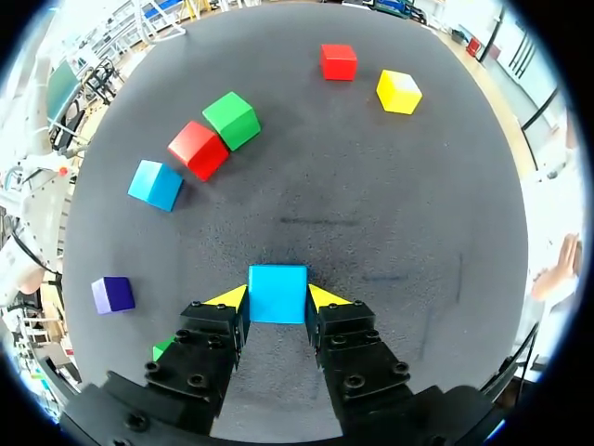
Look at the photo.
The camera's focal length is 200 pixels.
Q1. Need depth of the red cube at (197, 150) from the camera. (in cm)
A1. Close to 11.9 cm.

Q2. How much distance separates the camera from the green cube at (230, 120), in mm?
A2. 121 mm.

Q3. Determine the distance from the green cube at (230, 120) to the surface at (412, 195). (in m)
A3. Looks like 0.144 m.

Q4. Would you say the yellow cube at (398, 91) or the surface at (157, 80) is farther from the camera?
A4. The surface at (157, 80).

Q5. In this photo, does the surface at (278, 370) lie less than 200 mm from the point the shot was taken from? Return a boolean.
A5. True

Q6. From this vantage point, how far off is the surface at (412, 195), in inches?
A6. That's 5.0 in.

